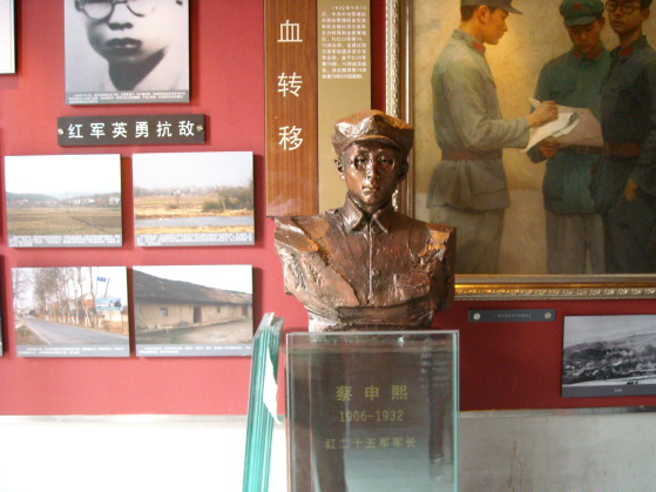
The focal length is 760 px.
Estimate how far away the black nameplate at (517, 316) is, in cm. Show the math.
Opposite edges: (468, 315), (555, 315)
Actual size: about 37.6 cm
Size in the image = 555 - 468 = 87 px
Distance = focal length * actual size / size in the image = 760 * 37.6 / 87 = 328.5 cm
